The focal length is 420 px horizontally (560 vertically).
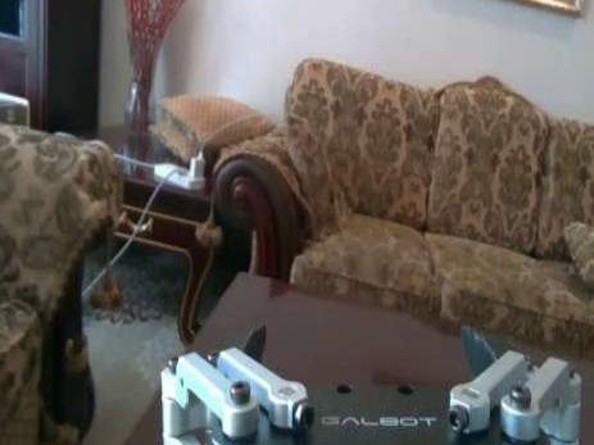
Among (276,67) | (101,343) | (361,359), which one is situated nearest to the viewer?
(361,359)

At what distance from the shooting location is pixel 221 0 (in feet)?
7.484

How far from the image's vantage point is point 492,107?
1.876 metres

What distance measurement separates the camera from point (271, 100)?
7.627 ft

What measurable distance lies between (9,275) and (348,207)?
1259 mm

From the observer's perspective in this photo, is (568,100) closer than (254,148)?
No

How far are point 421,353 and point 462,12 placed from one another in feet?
5.600

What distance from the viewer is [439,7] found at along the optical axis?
6.839ft

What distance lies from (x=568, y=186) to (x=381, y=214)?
889 mm

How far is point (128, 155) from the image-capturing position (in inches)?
72.53

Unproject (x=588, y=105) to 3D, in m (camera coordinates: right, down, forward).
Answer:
(1.552, -0.466, 2.026)

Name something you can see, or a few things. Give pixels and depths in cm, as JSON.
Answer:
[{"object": "table", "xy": [352, 330], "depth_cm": 90.5}]

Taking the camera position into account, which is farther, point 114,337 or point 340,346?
point 114,337

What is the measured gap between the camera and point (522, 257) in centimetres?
176.1

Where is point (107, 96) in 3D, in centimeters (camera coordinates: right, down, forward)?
(-108.6, -54.8, 249.8)

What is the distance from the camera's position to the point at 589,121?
80.14 inches

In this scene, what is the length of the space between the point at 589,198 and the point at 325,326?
158.6 centimetres

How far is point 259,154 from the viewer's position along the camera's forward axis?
4.896ft
